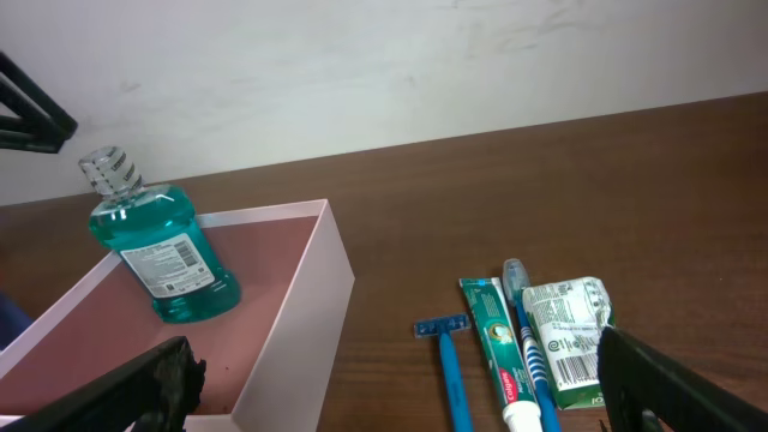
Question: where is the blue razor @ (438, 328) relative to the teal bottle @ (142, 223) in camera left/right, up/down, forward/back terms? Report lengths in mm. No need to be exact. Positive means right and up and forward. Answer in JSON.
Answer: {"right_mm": 224, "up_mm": -79, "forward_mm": 3}

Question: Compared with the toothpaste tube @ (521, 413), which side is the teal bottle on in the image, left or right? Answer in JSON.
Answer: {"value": "left"}

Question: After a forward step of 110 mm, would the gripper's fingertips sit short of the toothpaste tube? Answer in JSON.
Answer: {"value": false}

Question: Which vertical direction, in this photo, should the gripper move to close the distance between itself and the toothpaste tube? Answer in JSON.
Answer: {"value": "down"}

